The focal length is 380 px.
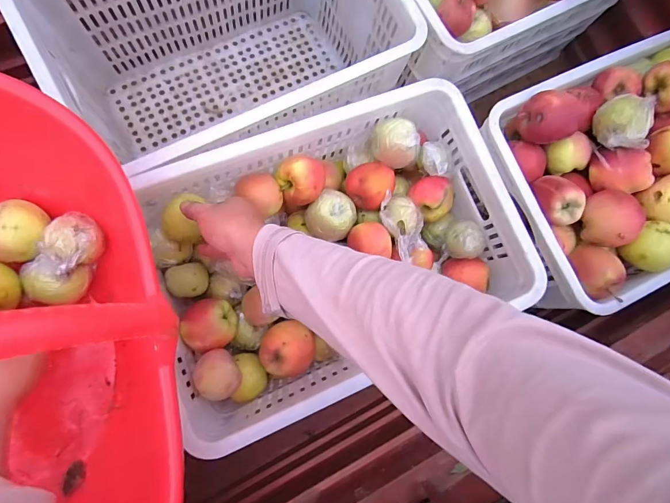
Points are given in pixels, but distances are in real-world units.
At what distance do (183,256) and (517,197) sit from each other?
0.511m

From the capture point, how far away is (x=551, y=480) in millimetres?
175

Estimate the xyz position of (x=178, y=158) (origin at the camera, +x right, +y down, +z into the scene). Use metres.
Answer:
(-0.205, -0.123, 0.501)

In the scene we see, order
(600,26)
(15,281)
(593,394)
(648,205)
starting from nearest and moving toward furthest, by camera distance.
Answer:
(593,394) → (15,281) → (648,205) → (600,26)

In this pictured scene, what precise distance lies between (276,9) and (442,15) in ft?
1.341

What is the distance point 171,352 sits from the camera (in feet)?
1.150

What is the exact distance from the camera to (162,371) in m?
0.352

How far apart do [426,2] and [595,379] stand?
1.908 ft

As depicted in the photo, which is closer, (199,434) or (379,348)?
(379,348)

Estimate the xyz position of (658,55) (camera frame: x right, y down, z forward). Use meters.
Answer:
(0.575, -0.350, 0.672)

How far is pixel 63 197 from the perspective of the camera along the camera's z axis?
43.7 centimetres

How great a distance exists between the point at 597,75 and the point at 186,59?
77.5 centimetres

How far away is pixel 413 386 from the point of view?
27.0cm

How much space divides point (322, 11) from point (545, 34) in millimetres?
451

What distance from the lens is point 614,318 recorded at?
24.77 inches

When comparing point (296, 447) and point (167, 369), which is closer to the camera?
point (167, 369)

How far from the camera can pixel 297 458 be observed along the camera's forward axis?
0.713 metres

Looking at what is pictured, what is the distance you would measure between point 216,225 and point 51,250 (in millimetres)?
166

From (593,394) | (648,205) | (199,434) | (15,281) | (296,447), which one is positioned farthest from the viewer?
(296,447)

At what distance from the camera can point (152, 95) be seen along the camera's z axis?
78.6 cm

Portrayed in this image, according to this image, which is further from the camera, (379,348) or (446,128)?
(446,128)

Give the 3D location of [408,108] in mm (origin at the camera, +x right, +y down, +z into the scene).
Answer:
(116, -225, 596)

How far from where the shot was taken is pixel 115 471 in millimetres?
439
